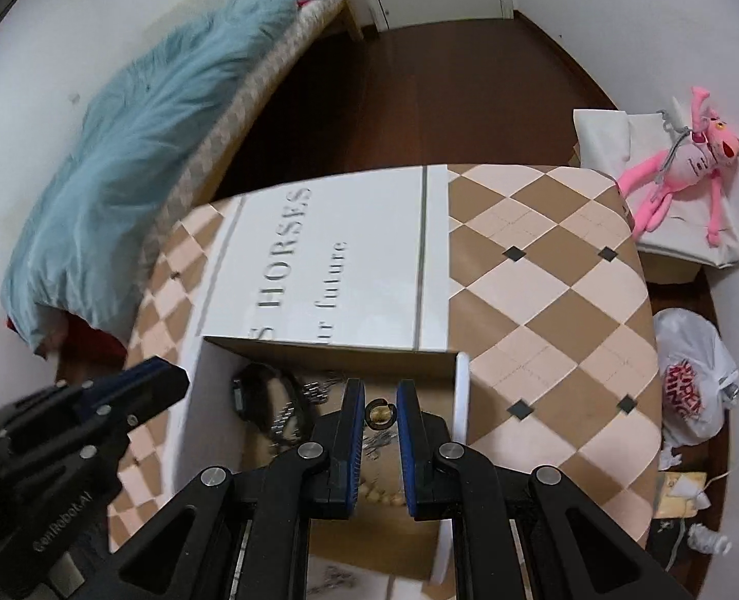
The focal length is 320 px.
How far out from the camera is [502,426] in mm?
187

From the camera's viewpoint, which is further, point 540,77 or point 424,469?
point 540,77

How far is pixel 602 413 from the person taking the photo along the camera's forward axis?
0.17 meters

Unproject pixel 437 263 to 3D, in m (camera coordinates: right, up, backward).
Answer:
(0.054, 0.029, -0.252)

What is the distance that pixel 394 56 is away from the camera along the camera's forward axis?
52.82 inches

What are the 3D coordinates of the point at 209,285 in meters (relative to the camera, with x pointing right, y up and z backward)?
(-0.180, 0.017, -0.325)

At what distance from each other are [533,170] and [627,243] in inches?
4.52

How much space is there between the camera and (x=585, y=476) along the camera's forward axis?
152 millimetres

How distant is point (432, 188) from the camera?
0.28m

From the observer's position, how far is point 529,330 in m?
0.21

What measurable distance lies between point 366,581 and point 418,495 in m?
0.18

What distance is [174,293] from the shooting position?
344 mm

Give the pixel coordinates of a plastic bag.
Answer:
[690,375]

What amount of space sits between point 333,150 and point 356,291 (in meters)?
0.99

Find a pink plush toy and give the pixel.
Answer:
[685,165]

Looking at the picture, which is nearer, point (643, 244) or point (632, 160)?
point (643, 244)

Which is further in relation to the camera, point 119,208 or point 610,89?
point 610,89

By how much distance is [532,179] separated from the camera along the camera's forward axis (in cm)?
25.7

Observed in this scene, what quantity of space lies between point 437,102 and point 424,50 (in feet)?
2.08

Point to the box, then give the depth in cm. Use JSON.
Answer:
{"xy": [462, 370], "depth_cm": 14.3}

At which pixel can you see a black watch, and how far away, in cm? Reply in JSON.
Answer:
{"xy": [251, 391], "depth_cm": 23.1}
